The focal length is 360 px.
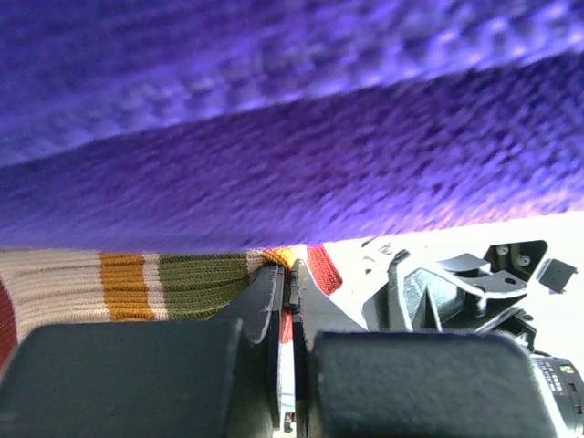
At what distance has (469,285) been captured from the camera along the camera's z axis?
22.8 cm

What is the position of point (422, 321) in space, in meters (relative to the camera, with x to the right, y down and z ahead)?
(0.076, 0.059, 0.209)

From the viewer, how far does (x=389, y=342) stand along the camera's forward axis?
1.56 inches

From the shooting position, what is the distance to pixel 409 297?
0.646ft

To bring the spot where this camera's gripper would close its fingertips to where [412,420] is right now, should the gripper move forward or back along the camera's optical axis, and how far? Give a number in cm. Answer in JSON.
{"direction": "back", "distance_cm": 11.4}

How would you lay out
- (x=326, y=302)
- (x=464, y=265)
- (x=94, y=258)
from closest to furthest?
(x=326, y=302)
(x=94, y=258)
(x=464, y=265)

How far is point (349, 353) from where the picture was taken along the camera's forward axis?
40 mm

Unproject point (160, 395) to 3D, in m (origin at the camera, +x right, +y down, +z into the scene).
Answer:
(-0.012, 0.016, 0.033)

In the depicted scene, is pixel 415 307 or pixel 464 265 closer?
pixel 415 307

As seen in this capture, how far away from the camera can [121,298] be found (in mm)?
147

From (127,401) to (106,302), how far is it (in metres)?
0.135

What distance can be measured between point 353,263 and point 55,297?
5.44 inches

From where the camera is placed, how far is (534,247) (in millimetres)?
264

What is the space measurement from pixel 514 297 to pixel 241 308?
0.210 meters

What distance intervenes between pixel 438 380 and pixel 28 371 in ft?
0.119

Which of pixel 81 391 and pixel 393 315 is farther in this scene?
pixel 393 315

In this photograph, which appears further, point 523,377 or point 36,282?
point 36,282

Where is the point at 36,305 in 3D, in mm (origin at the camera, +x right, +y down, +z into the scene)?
(-110, 36, 151)

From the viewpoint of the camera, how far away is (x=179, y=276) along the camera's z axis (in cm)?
14.4

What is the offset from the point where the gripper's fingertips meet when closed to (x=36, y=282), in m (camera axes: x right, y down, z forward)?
(-0.107, 0.006, 0.001)

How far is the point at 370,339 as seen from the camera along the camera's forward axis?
0.134ft

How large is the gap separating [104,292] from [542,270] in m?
0.286

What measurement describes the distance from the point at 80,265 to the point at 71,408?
13.7 cm

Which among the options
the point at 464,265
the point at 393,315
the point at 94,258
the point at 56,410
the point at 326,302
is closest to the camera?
the point at 56,410

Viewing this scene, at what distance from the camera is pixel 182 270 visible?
0.467 feet

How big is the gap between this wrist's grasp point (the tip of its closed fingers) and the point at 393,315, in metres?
0.080

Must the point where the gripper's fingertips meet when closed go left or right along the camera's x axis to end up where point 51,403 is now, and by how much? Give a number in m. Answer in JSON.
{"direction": "left", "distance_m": 0.018}
